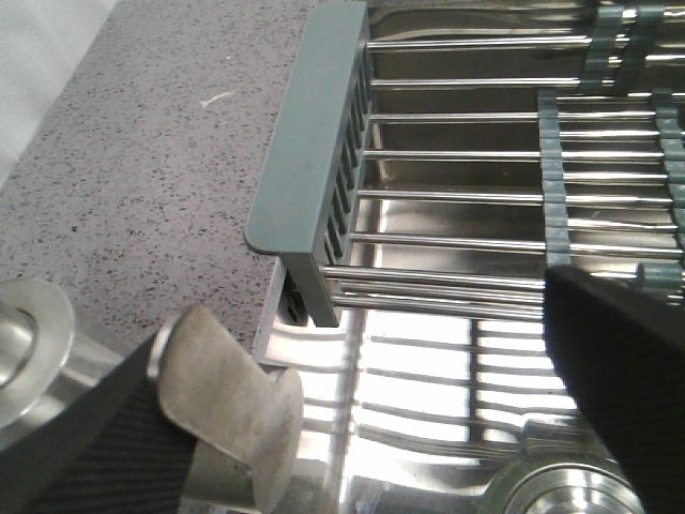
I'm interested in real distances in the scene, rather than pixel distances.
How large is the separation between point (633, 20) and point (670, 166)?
0.293 feet

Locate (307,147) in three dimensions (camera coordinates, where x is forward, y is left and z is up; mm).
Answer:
(247, 11, 41)

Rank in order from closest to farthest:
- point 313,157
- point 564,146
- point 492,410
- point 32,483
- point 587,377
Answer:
point 32,483 → point 587,377 → point 313,157 → point 564,146 → point 492,410

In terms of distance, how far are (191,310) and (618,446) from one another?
7.9cm

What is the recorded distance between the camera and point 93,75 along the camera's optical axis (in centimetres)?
32.0

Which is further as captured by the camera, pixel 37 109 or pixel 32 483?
pixel 37 109

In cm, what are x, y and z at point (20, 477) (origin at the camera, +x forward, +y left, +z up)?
(6.6, 3.9, -3.0)

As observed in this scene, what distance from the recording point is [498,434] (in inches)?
14.70

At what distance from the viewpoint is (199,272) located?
0.24 meters

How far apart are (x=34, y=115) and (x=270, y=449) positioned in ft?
0.82

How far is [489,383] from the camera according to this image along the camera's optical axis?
401 millimetres

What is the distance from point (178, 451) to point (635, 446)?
7.9 cm

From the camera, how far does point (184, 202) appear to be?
258 mm

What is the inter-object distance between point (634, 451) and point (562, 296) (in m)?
0.03

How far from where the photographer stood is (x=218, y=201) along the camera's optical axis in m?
0.26

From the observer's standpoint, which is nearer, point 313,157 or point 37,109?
point 313,157

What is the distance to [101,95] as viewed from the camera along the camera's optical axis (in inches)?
12.24

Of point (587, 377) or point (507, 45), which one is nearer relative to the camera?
point (587, 377)

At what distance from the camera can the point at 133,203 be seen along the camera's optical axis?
0.857 ft

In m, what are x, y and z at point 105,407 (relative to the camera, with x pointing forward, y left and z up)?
(0.082, 0.035, -0.027)

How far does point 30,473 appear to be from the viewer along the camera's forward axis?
67 mm

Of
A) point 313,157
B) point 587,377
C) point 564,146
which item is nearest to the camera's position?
point 587,377

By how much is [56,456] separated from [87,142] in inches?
9.89
